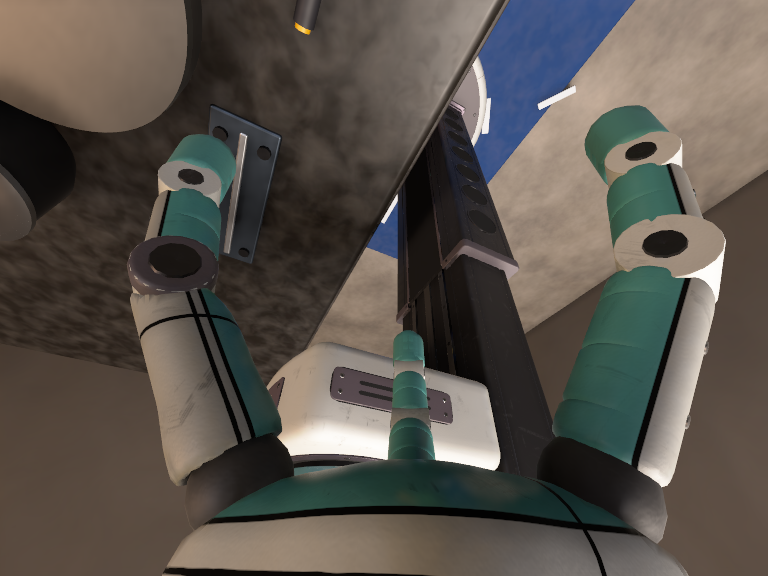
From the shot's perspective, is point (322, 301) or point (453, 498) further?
point (322, 301)

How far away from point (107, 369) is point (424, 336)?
2329 millimetres

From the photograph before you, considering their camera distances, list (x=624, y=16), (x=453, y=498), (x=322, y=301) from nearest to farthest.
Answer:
(x=453, y=498) → (x=322, y=301) → (x=624, y=16)

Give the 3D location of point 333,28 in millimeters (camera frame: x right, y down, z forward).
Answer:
(-54, -275, 335)

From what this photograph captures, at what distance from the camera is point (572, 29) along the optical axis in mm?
964

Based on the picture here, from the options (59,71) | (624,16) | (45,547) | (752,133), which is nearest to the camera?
(59,71)

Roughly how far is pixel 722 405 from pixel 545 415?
1435mm

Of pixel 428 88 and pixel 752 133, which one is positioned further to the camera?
pixel 752 133

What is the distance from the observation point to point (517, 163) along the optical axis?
130.0 cm

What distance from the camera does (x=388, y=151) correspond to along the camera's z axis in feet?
1.42

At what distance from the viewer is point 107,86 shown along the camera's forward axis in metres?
0.34

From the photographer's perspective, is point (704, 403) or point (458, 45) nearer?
point (458, 45)

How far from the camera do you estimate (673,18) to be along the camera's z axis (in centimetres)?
95.3

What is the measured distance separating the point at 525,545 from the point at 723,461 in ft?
5.76

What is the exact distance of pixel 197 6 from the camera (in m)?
0.32

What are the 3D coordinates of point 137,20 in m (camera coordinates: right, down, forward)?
(-0.233, -0.253, 0.298)

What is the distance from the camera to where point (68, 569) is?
4.701ft

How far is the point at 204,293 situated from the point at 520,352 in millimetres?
379

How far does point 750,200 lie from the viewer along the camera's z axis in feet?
4.29

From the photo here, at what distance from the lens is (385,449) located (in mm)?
235

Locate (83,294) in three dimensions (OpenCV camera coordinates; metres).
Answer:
(-0.648, 0.014, 0.681)

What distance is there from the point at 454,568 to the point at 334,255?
0.56 m

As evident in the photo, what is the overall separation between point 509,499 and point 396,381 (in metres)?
0.11
